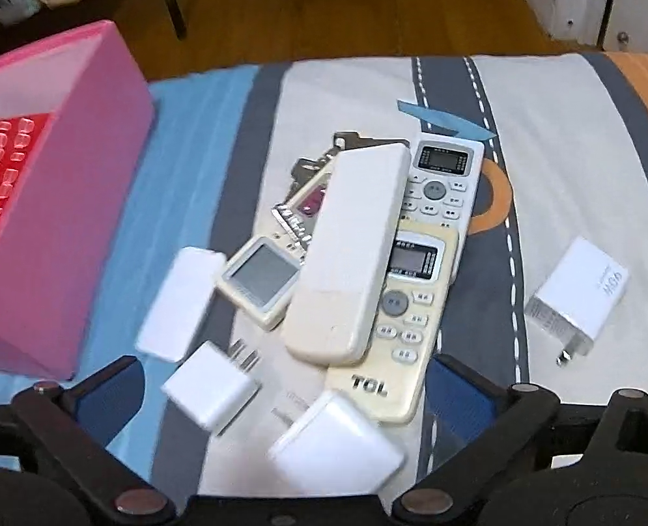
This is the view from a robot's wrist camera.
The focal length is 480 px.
Of the spot at pixel (601,340) and the spot at pixel (554,183), the more distant from the viewpoint is the spot at pixel (554,183).
Of the pair the spot at pixel (58,265) and the spot at pixel (468,87), the one farther out is the spot at pixel (468,87).
The range offset of the spot at pixel (517,116) beyond the spot at pixel (28,368) is 3.1 inches.
